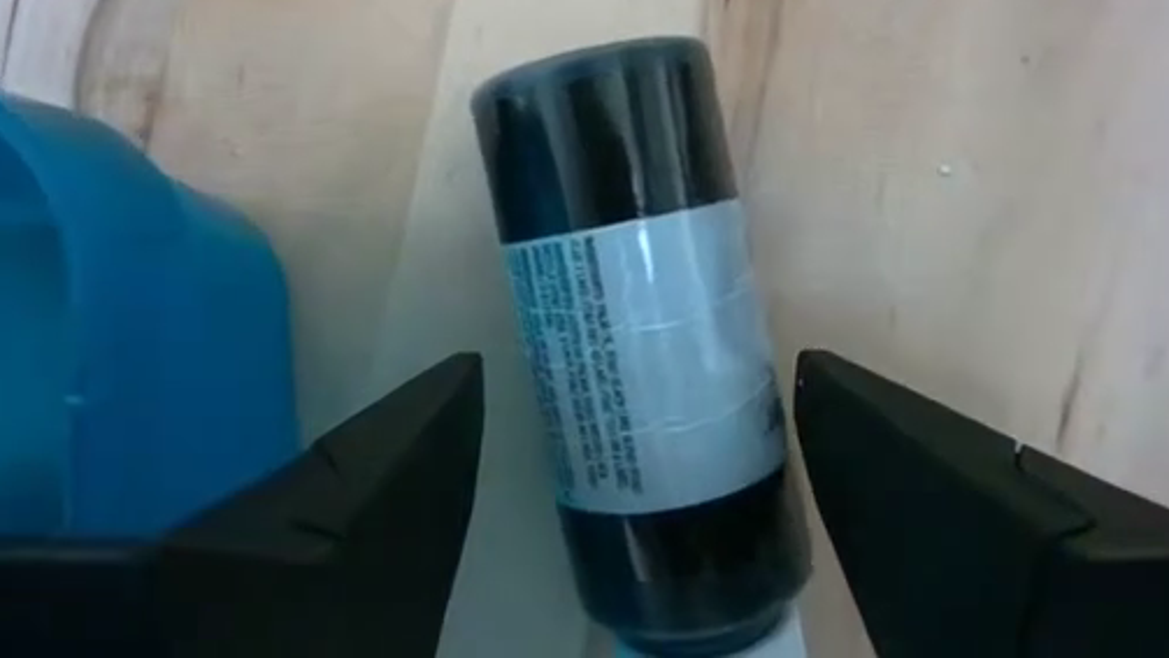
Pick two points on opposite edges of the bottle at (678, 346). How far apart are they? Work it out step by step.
True size: about 2.9 cm
Opposite edges: (535, 376), (765, 328)
Apparent size = sqrt((765 - 535)^2 + (376 - 328)^2) = 235 px
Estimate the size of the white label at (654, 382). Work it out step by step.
True size: about 3.3 cm
Opposite edges: (622, 224), (679, 505)
Apparent size = sqrt((679 - 622)^2 + (505 - 224)^2) = 287 px
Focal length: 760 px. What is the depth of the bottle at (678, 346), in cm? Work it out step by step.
Depth = focal length * true size / apparent size = 760 * 2.9 / 235 = 9.4 cm
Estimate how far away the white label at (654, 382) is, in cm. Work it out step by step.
Depth = focal length * true size / apparent size = 760 * 3.3 / 287 = 8.7 cm
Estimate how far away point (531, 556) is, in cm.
12.0
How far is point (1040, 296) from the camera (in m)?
0.123
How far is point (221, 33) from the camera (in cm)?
11.4
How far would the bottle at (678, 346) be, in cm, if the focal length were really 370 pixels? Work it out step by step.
Depth = focal length * true size / apparent size = 370 * 2.9 / 235 = 4.6 cm
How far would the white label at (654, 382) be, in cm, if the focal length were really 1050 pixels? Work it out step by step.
Depth = focal length * true size / apparent size = 1050 * 3.3 / 287 = 12.1 cm
